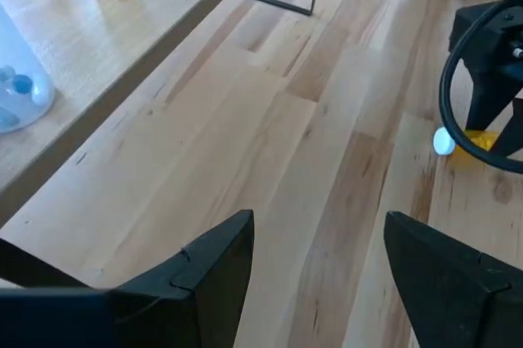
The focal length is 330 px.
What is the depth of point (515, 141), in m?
0.292
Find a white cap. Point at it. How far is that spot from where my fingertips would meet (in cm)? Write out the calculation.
Where the fingertips would meet: at (326, 226), depth: about 11.0 cm
White cap: at (442, 143), depth: about 32.2 cm
Forward = object depth - fingertip depth = 32.2 - 11.0 = 21.2 cm
Right of the fingertips: about 13.5 cm
Down from the fingertips: about -4.5 cm
Distance = sqrt(forward^2 + right^2 + down^2) = sqrt(21.2^2 + 13.5^2 + (-4.5)^2) = 25.5 cm
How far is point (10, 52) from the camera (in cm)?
14.1
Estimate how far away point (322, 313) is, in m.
0.234
